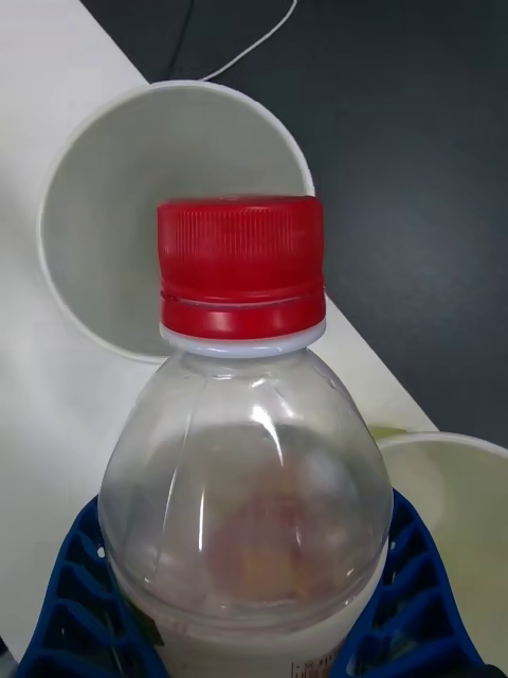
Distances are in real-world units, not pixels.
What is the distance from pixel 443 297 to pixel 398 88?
664 mm

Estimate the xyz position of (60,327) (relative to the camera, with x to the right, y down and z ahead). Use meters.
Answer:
(-0.257, -0.019, 0.564)

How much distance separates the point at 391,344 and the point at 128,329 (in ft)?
3.316

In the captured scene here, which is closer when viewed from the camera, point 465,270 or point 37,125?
point 37,125

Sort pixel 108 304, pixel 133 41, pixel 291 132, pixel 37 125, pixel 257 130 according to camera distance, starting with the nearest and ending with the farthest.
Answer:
pixel 257 130 < pixel 108 304 < pixel 37 125 < pixel 291 132 < pixel 133 41

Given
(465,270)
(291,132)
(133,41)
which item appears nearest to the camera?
(465,270)

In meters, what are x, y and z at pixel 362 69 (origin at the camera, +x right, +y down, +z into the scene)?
(0.354, -0.856, 1.290)

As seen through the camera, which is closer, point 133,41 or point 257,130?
point 257,130

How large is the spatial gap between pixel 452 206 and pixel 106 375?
3.722 ft

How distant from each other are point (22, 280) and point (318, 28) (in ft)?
4.263

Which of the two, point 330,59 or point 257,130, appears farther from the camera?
point 330,59

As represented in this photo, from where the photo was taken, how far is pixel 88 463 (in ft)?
1.781

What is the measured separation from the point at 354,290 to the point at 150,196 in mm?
926

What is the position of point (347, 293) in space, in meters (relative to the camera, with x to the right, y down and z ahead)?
(0.294, -0.145, 1.249)

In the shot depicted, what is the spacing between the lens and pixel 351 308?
1246 mm

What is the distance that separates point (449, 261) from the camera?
1.217 metres

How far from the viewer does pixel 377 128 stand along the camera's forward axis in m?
1.271

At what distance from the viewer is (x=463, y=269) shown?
1211 mm

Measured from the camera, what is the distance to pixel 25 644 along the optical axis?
1.729 ft

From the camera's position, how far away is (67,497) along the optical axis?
1.777 feet

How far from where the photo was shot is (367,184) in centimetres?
126.3

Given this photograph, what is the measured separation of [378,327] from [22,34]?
1.034 m

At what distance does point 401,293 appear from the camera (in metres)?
1.229
